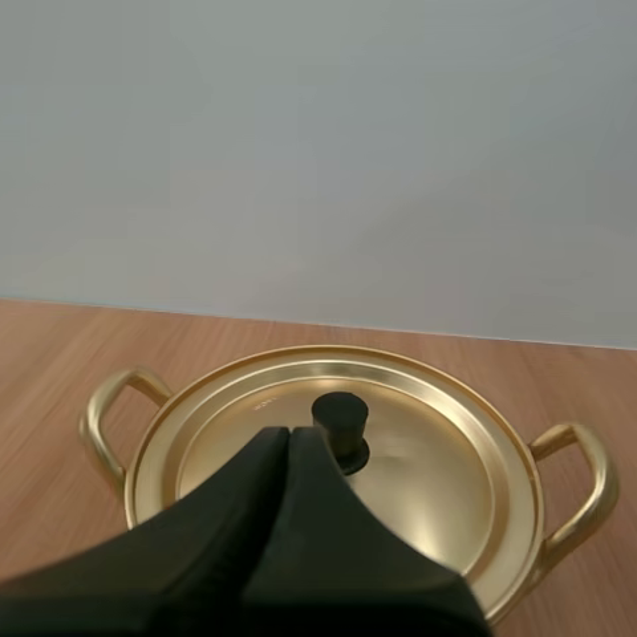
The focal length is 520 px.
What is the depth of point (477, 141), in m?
0.37
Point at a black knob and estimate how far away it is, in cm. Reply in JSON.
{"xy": [341, 412], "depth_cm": 21.7}
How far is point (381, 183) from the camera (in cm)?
38.4
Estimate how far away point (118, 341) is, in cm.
40.3
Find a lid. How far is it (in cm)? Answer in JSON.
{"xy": [447, 477], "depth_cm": 22.3}
